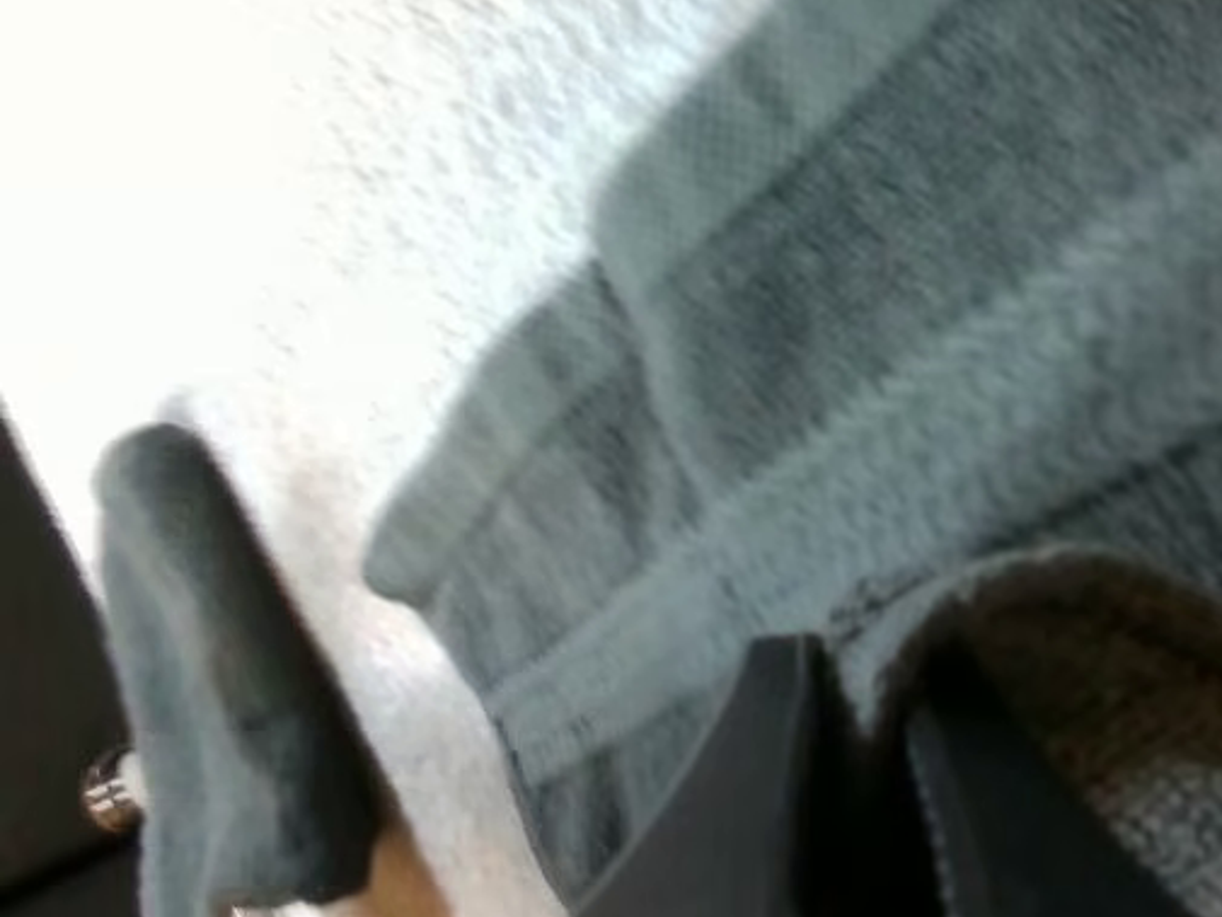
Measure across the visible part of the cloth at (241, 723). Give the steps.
Actual span ≈ 13.0 cm
Opposite edges: (210, 461), (264, 906)
Apparent span = √((264 - 210)² + (906 - 461)²) = 448 px
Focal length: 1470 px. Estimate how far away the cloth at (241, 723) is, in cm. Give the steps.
Depth = focal length × actual span / apparent span = 1470 × 13.0 / 448 = 42.7 cm
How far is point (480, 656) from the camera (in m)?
0.324
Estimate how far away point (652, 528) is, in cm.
25.0
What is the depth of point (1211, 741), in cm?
13.8
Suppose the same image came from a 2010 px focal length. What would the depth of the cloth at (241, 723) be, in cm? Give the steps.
Depth = focal length × actual span / apparent span = 2010 × 13.0 / 448 = 58.3 cm
